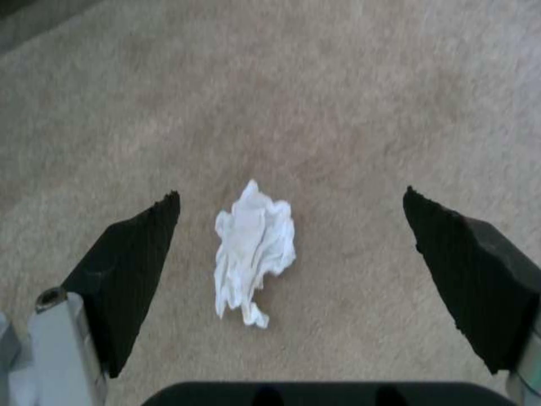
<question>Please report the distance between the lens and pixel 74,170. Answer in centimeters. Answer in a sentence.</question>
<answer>From the viewpoint of this photo, pixel 74,170 is 40.3 centimeters away.</answer>
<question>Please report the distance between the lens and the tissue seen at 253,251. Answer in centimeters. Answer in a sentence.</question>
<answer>From the viewpoint of this photo, the tissue seen at 253,251 is 28.7 centimeters away.</answer>
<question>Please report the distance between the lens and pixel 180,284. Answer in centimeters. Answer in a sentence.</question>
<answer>From the viewpoint of this photo, pixel 180,284 is 30.5 centimeters away.</answer>
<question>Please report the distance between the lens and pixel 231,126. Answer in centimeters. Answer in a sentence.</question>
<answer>From the viewpoint of this photo, pixel 231,126 is 37.4 centimeters away.</answer>
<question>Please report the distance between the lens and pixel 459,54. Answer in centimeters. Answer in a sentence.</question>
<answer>From the viewpoint of this photo, pixel 459,54 is 34.6 centimeters away.</answer>
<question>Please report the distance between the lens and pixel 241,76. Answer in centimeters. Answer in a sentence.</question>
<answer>From the viewpoint of this photo, pixel 241,76 is 40.6 centimeters away.</answer>
